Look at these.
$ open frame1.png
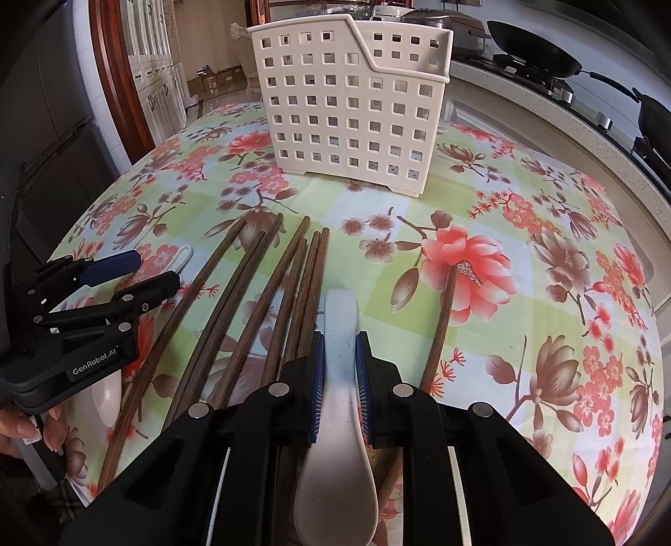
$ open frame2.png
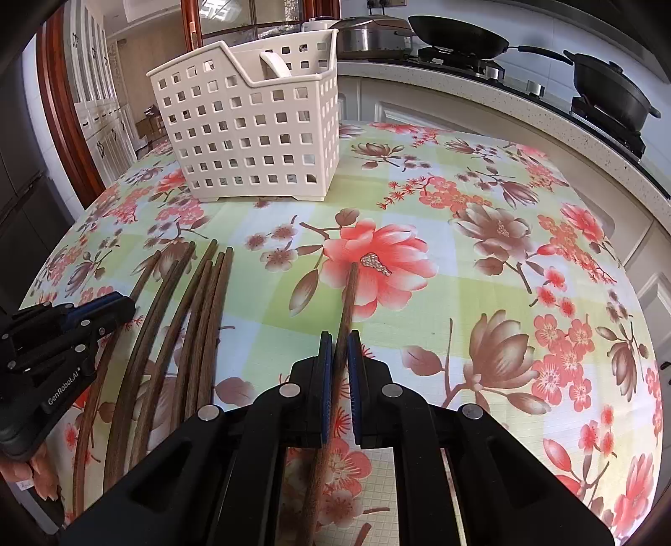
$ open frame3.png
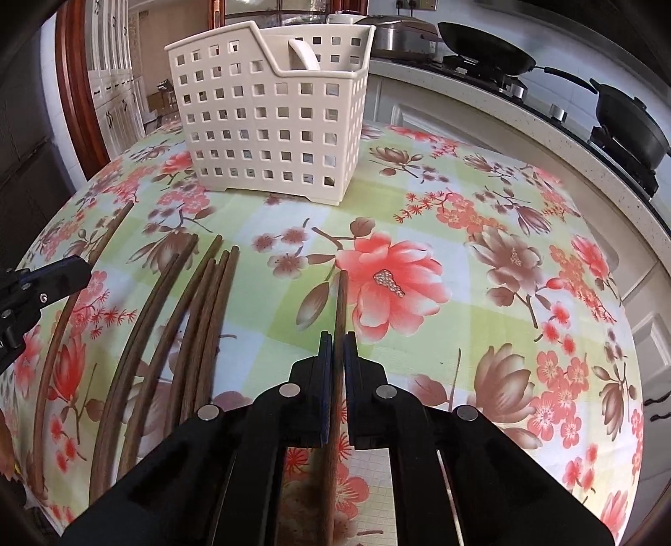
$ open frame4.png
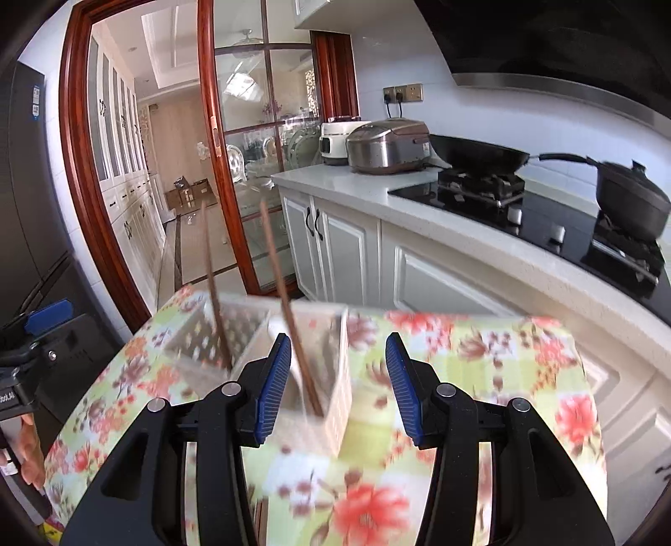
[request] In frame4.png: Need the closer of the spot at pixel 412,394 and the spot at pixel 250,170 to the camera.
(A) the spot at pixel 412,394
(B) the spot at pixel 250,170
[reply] A
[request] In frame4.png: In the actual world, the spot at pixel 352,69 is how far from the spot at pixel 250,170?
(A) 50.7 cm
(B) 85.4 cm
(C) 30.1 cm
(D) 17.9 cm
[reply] B
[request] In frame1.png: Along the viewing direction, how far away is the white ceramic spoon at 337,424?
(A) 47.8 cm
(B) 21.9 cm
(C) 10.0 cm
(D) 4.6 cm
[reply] C
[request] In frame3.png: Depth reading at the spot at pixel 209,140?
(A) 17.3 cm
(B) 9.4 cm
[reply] A
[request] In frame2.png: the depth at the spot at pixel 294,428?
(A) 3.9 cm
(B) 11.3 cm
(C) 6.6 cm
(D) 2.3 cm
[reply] C
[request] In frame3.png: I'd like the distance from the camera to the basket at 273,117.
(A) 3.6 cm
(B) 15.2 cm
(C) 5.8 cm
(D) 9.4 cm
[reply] B
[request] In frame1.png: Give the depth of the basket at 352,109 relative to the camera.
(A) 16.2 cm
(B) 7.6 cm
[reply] A
